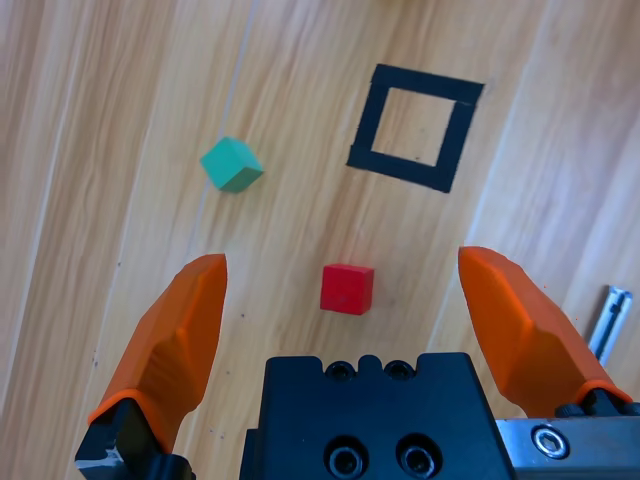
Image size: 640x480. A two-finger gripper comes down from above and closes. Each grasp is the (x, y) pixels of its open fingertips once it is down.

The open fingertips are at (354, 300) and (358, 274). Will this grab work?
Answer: No

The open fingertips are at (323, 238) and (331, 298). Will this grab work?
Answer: No

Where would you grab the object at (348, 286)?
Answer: [[326, 262], [375, 314]]

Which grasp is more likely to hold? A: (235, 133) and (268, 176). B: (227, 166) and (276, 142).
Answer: A

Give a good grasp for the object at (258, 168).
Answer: [[236, 204], [237, 131]]

